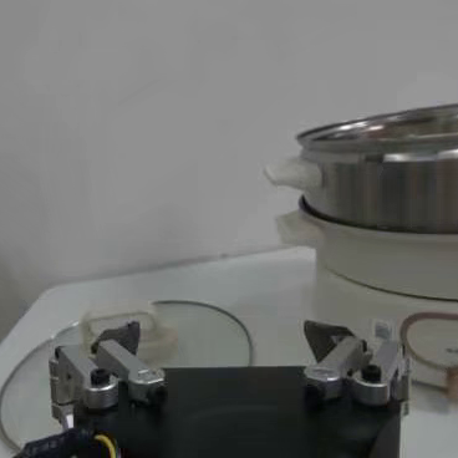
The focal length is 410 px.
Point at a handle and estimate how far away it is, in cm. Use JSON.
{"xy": [295, 173], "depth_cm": 39.1}
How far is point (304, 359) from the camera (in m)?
0.429
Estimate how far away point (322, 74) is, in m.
0.672
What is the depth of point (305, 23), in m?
0.651
